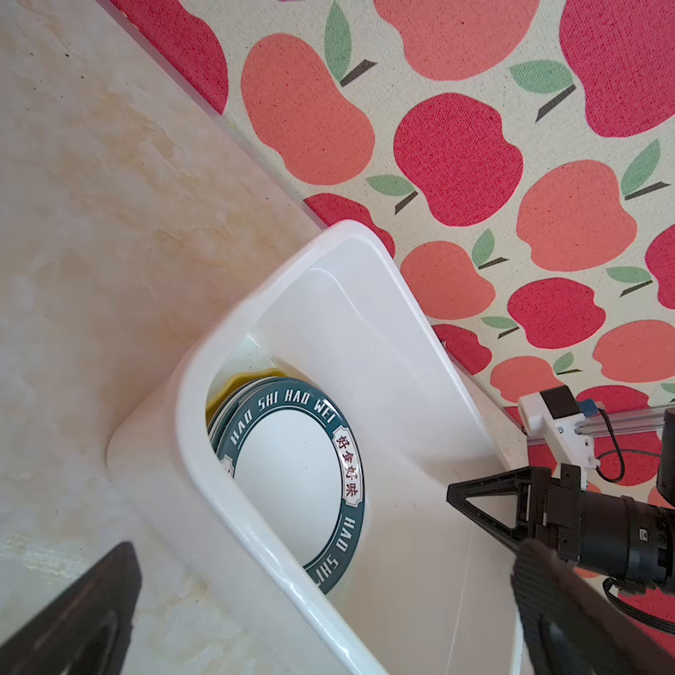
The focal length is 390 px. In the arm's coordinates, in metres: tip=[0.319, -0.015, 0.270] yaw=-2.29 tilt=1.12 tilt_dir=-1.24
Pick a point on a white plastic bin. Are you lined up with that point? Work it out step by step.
White plastic bin: at (415, 625)
Going straight down, the gripper lands at: (56, 539)
Offset right in the image: about 0.277 m
Offset up in the image: about -0.070 m
Image right, in the arm's axes = (cos(yaw), sin(yaw)) = (cos(-2.29), sin(-2.29)) = (-0.659, -0.752)
Image up, in the arm's axes = (-sin(yaw), cos(yaw)) = (0.752, -0.659)
Move = offset right * image right + offset up * image up = 0.277 * (-0.659, -0.752) + (-0.070) * (0.752, -0.659) = (-0.235, -0.162) m
Target = tip + move = (0.319, -0.015) + (-0.235, -0.162) = (0.084, -0.177) m
Distance to move = sqrt((-0.235)^2 + (-0.162)^2) = 0.285 m
Lined up (within 0.02 m)? 0.285 >= 0.02, so no
